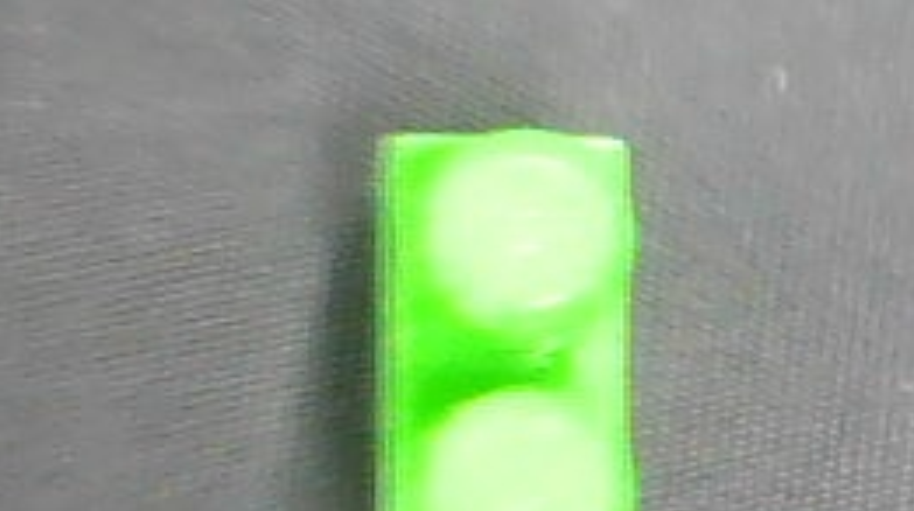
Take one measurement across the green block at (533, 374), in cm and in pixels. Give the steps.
True span ~ 3.4 cm
Edge pixels: (376, 374), (632, 374)
Apparent span = 632 - 376 = 256 px
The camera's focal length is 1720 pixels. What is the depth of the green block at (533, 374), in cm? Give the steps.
Distance = focal length * true span / apparent span = 1720 * 3.4 / 256 = 22.8 cm
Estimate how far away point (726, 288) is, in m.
0.269
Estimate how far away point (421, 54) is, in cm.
26.5
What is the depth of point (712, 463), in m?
0.268
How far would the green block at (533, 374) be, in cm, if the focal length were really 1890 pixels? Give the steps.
Distance = focal length * true span / apparent span = 1890 * 3.4 / 256 = 25.1 cm
